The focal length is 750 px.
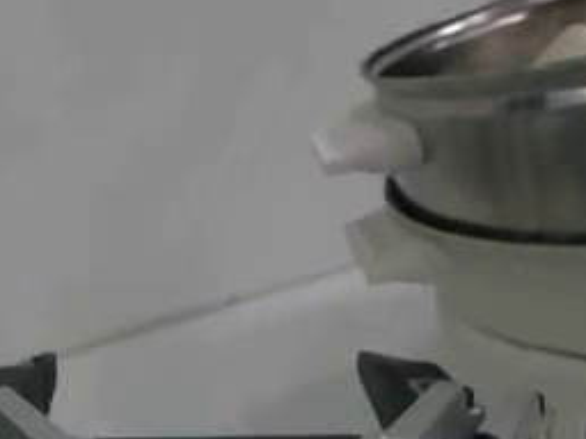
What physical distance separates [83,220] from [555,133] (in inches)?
18.73

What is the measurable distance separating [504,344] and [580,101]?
13.1cm

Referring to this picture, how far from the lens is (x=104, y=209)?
0.678m

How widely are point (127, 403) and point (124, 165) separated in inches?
8.35

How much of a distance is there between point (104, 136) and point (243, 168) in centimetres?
13.1

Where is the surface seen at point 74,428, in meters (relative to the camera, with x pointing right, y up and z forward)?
(-0.171, -0.163, 0.571)

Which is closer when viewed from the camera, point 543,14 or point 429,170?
point 429,170

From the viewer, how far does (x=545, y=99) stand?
0.983 ft

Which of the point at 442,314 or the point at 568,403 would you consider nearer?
the point at 568,403

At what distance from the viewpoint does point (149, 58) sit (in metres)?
0.648

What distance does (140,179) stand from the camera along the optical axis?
26.67 inches

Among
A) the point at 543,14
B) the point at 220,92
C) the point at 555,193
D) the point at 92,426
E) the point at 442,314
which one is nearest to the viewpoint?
the point at 555,193

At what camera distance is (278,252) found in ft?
2.369

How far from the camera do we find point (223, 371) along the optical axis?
0.601 metres

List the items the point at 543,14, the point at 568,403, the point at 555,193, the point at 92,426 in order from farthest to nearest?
1. the point at 92,426
2. the point at 543,14
3. the point at 568,403
4. the point at 555,193

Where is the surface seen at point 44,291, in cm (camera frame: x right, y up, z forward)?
(-23.6, -6.9, 68.9)

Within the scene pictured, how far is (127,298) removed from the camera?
707 millimetres

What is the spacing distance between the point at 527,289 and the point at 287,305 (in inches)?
14.34

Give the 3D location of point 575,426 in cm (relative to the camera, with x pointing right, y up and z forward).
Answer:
(12.1, -9.0, 35.5)

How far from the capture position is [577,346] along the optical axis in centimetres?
34.3

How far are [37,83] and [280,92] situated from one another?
0.711 feet

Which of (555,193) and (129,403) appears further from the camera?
(129,403)

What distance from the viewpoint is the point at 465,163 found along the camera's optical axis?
342mm
